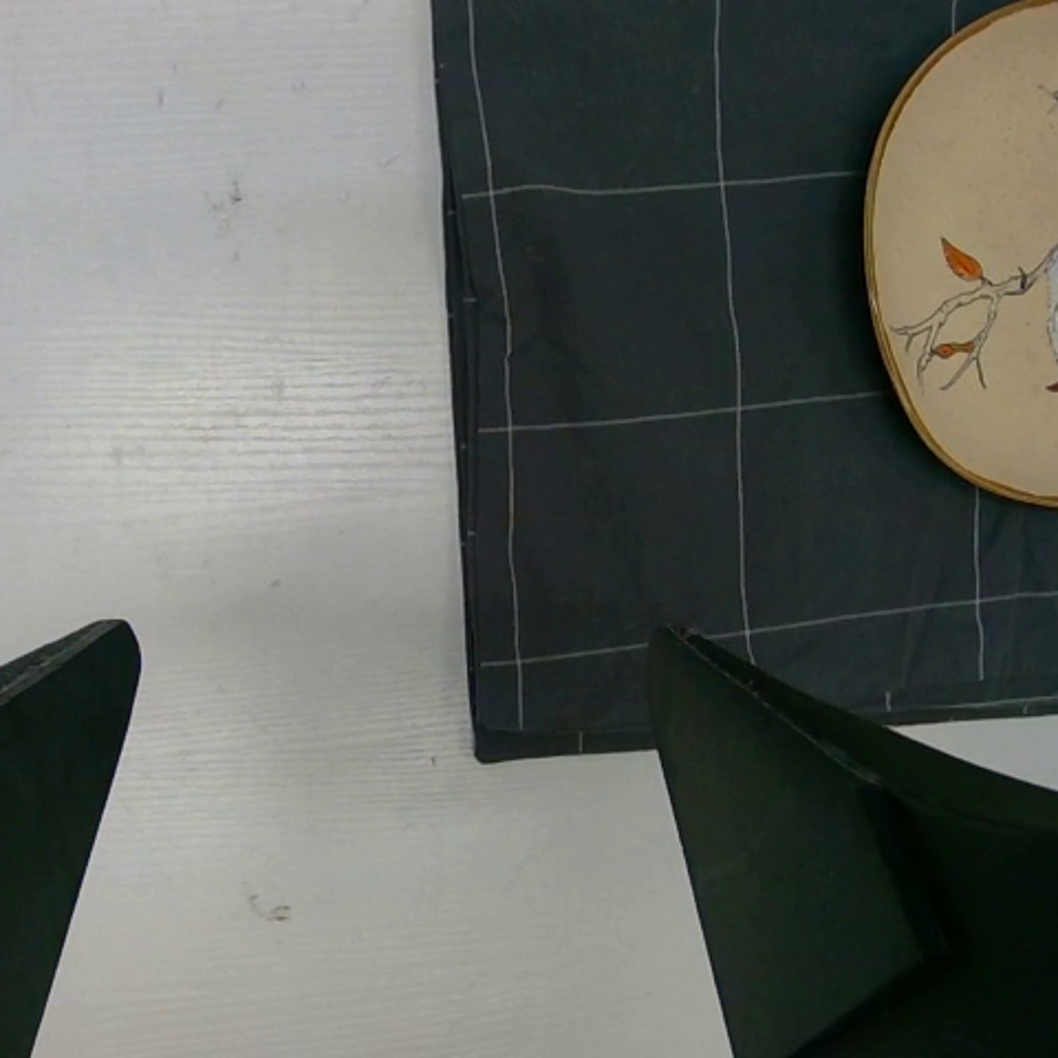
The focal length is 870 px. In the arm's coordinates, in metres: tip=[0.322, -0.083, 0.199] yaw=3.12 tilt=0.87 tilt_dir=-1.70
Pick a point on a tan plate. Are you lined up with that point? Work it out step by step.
Tan plate: at (1001, 177)
Where the gripper would land if it went straight down: (349, 579)
Gap right in the image ≈ 0.255 m
Gap up in the image ≈ 0.159 m
Image right, in the arm's axes = (cos(yaw), sin(yaw)) = (cos(3.12), sin(3.12)) = (-1.000, 0.022)
Image up, in the arm's axes = (-sin(yaw), cos(yaw)) = (-0.022, -1.000)
Move = gap right × image right + gap up × image up = 0.255 × (-1.000, 0.022) + 0.159 × (-0.022, -1.000) = (-0.258, -0.153) m
Goal = tip + move = (0.322, -0.083) + (-0.258, -0.153) = (0.064, -0.236) m
Length of the move = √((-0.258)² + (-0.153)²) = 0.300 m
Lined up (within 0.02 m)? 0.300 ≥ 0.02, so no
